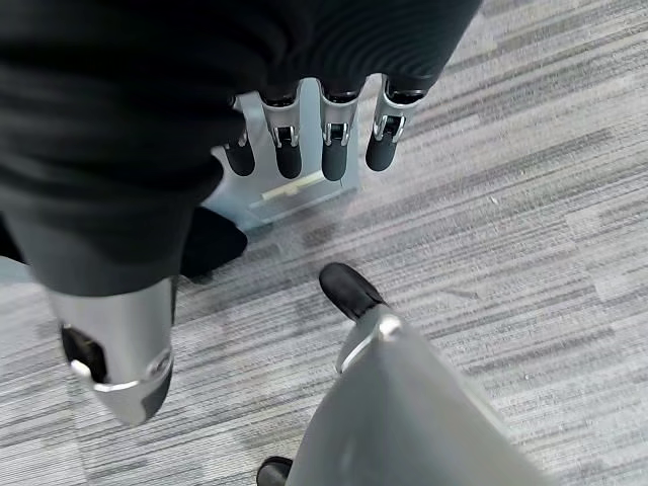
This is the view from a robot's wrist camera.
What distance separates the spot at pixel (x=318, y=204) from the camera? Around 525 millimetres.
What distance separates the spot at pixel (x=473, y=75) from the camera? Around 502 millimetres.
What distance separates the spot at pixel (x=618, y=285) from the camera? Around 464 millimetres.
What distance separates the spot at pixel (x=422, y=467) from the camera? Around 129 millimetres.
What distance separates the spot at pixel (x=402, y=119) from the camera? Around 132 millimetres.
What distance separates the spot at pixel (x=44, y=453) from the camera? Around 561 millimetres.
